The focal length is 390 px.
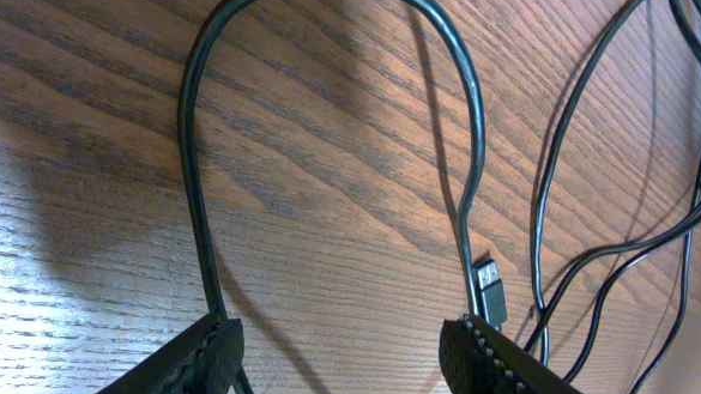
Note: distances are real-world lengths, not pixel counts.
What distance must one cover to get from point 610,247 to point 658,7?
0.16m

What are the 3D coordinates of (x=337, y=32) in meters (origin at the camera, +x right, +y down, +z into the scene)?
(-0.005, -0.058, 0.137)

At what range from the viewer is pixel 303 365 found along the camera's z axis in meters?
0.16

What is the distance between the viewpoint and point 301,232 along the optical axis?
5.81 inches

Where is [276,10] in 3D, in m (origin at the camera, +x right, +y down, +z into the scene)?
(-0.024, -0.060, 0.125)

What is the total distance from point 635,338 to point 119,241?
16.32 inches

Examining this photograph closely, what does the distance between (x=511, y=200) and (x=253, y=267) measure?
0.465 feet

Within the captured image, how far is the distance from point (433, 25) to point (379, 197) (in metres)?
0.07

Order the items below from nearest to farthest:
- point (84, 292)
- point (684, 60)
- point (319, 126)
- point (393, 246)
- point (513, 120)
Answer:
point (84, 292) → point (319, 126) → point (393, 246) → point (513, 120) → point (684, 60)

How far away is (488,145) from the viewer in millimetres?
191

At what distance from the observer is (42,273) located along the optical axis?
107mm

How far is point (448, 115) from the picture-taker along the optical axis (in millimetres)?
173

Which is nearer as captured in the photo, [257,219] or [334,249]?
[257,219]

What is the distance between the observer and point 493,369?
0.238 feet

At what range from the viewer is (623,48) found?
235mm

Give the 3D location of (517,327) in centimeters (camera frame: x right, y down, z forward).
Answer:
(10.3, 8.1, 24.2)

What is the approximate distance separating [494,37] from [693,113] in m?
0.24

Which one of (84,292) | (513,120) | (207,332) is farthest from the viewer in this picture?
(513,120)

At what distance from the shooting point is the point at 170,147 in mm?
117

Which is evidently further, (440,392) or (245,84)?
(440,392)

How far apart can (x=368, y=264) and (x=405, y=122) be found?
62 mm

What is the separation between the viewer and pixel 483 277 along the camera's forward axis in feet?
0.69

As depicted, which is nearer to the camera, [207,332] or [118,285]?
[207,332]
